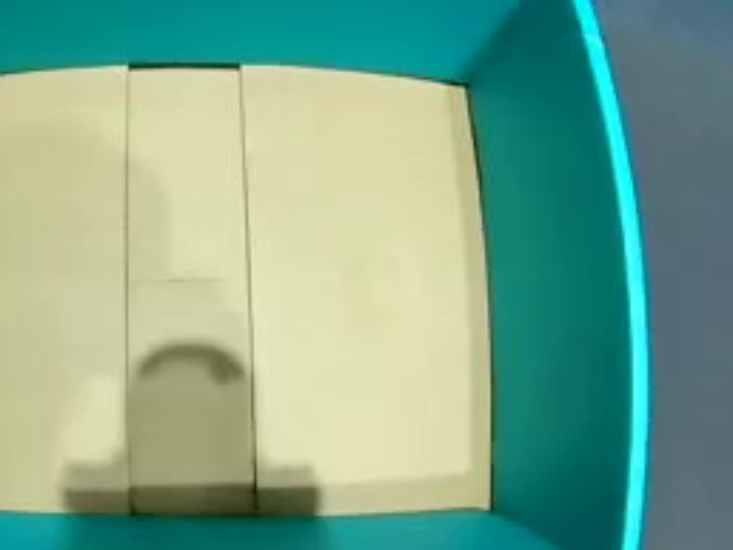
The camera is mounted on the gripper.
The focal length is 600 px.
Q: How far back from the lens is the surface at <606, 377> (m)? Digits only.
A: 0.251
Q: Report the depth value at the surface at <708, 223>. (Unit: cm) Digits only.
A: 44.0
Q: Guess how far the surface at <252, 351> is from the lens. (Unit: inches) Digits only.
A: 12.7
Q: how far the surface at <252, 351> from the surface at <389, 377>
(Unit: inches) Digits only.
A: 3.1
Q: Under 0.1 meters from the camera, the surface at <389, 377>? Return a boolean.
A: false
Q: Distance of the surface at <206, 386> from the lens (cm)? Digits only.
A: 31.4
